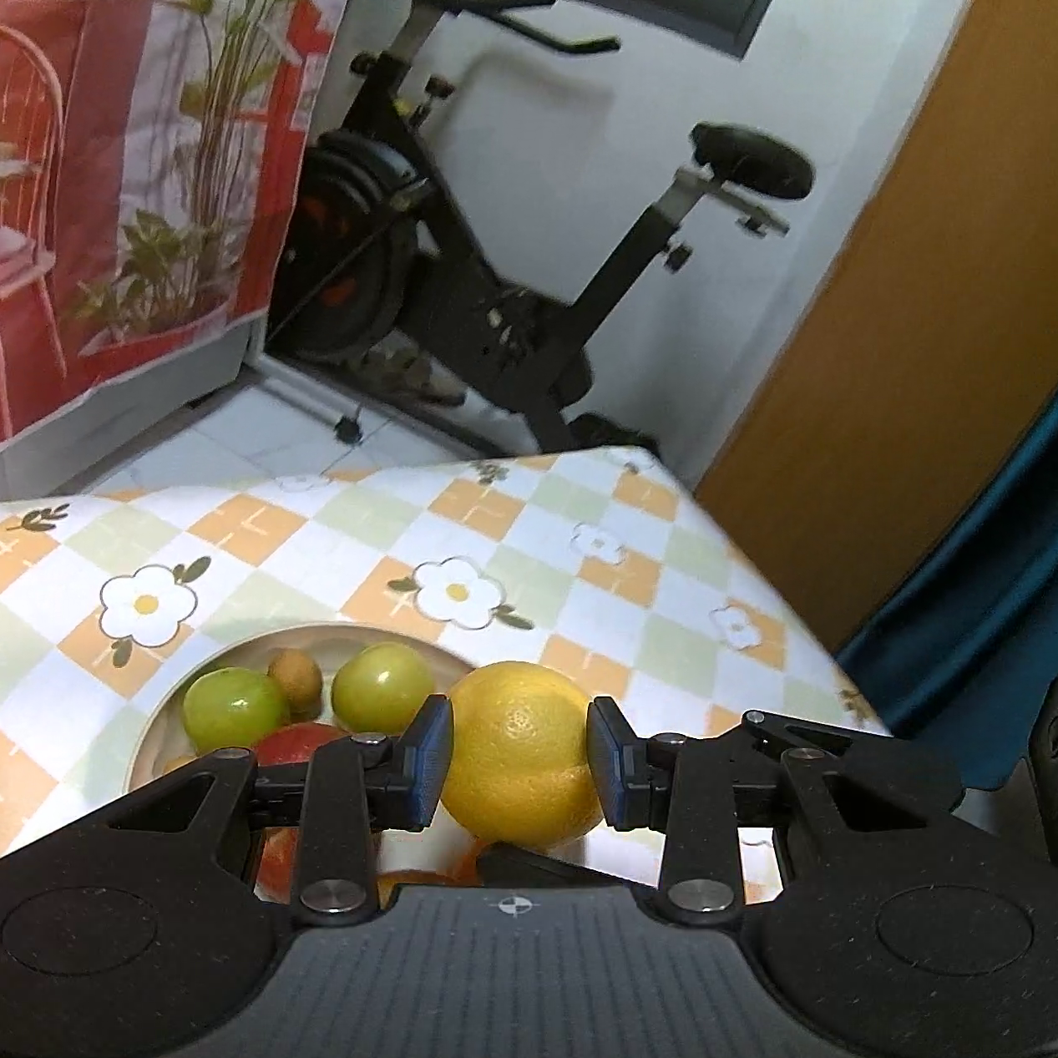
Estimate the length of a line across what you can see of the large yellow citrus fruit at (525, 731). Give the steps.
Real span: about 4.8 cm
Edge pixels: (518, 844), (530, 663)
Apparent span = sqrt((530 - 518)^2 + (844 - 663)^2) = 181 px
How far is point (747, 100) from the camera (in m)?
0.897
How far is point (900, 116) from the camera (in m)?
0.781
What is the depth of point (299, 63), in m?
0.728
